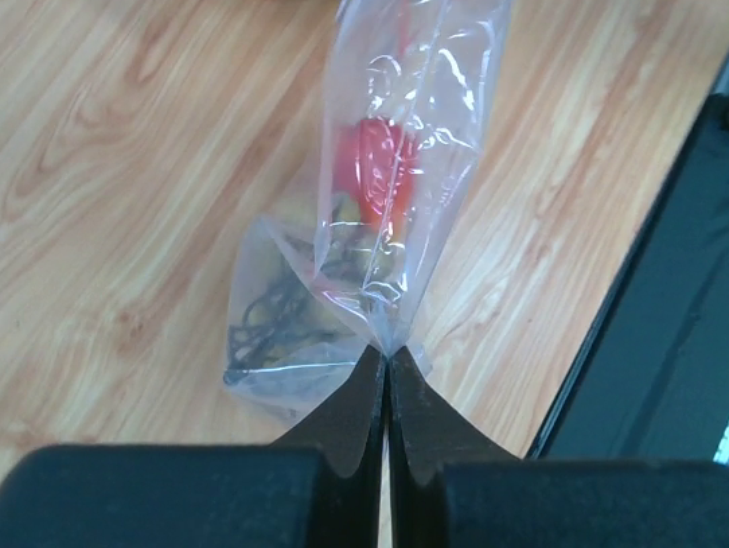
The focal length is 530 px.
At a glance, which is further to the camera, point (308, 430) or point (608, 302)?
point (608, 302)

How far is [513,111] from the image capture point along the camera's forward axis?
38.3cm

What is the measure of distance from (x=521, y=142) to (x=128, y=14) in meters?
0.285

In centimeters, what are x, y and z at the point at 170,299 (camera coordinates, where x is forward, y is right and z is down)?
(34.5, -12.5, 1.7)

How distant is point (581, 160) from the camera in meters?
0.385

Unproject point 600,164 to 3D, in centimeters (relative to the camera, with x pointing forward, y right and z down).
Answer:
(38.6, 17.7, -8.2)

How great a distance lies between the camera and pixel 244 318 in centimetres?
33.8

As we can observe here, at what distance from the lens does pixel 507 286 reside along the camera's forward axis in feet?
1.210

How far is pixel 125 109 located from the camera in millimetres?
355

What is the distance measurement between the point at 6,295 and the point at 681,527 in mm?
390

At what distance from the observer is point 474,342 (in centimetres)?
36.2

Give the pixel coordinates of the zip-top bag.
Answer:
[409, 133]

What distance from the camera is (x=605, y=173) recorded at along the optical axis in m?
0.386

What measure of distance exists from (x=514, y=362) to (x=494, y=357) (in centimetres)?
1.5

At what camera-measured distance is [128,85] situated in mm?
356

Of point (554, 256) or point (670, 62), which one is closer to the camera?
point (554, 256)

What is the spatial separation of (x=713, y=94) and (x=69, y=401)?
0.516m

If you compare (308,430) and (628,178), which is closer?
(308,430)
